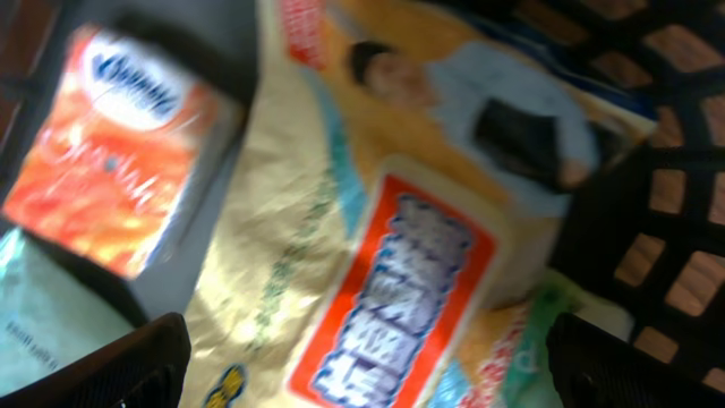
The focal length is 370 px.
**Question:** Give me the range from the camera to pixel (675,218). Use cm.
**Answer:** ~13.7 cm

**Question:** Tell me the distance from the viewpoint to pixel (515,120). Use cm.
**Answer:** ~9.4 cm

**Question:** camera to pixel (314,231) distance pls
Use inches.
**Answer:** ~5.1 in

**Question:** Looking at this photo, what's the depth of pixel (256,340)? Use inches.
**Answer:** ~5.1 in

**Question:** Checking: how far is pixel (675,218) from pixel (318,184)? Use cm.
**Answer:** ~13.4 cm

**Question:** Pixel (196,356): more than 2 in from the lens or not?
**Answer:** yes

